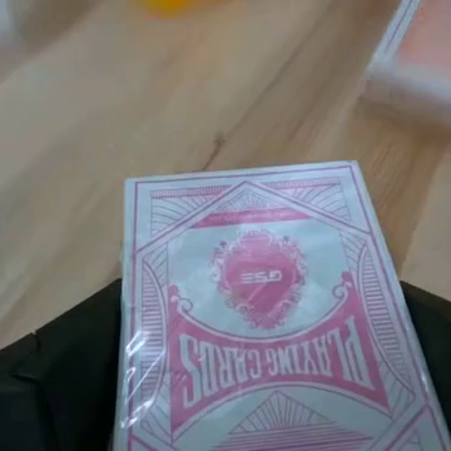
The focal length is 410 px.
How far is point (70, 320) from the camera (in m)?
0.078
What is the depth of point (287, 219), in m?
0.103
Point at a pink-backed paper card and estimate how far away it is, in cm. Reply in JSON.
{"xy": [272, 362], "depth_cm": 8.1}
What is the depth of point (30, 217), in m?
0.136
